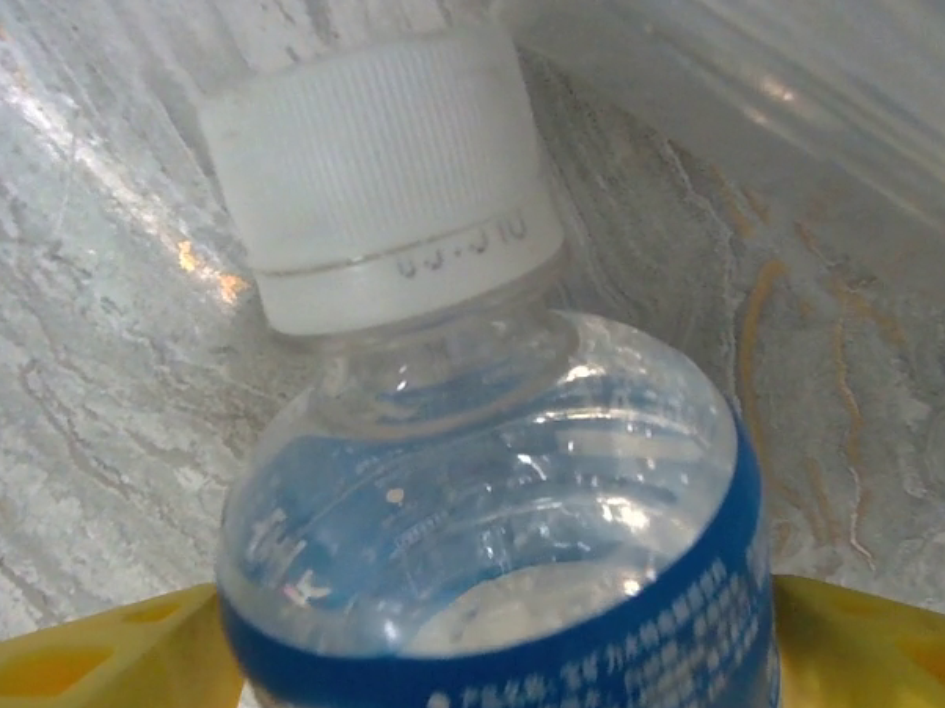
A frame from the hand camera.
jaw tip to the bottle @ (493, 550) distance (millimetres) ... 29
